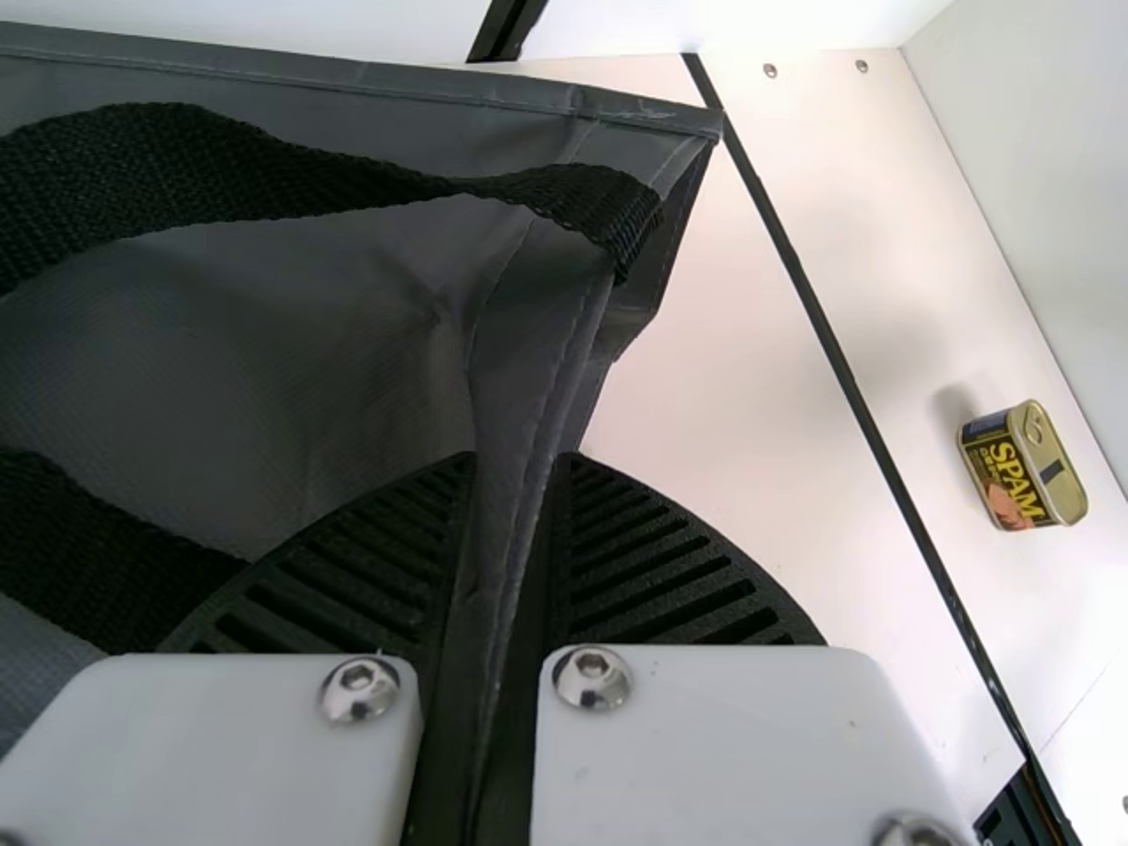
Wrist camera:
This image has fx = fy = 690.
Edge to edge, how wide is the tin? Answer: Somewhere near 73 mm.
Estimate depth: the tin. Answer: Estimated at 533 mm.
